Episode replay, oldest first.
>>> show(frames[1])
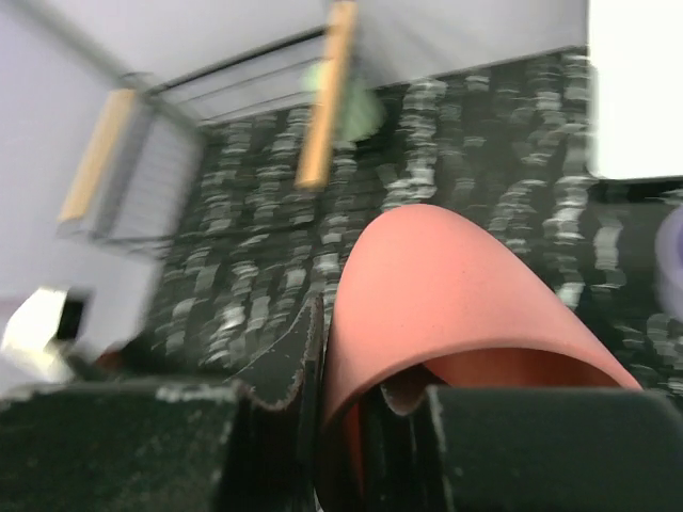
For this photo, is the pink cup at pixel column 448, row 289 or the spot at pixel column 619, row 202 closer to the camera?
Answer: It looks like the pink cup at pixel column 448, row 289 is nearer.
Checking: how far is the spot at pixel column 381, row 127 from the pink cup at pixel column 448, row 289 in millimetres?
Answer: Straight line: 605 mm.
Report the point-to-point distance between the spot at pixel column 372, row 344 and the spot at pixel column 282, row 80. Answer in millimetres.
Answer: Close to 731 mm.
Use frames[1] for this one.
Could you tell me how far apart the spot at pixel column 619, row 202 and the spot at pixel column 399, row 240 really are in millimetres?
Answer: I'd say 436 mm.
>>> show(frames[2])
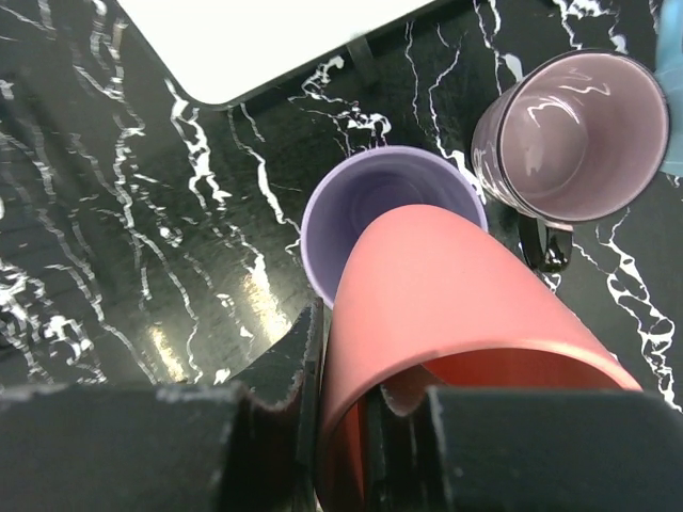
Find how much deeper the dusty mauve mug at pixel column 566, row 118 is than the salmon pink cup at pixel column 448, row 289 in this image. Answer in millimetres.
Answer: Depth difference is 194 mm.
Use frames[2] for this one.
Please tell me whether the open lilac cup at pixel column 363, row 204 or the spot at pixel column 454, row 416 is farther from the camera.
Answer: Farther: the open lilac cup at pixel column 363, row 204
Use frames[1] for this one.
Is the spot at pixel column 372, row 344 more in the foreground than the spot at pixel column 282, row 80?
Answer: yes
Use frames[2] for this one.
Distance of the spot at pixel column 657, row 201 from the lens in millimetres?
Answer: Around 303 mm.
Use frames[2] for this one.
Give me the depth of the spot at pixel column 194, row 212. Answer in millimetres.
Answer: Roughly 332 mm from the viewpoint.
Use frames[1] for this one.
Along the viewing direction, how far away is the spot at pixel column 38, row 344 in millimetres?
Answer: The depth is 296 mm.
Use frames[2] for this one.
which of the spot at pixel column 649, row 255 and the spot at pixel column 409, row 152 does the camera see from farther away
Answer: the spot at pixel column 649, row 255
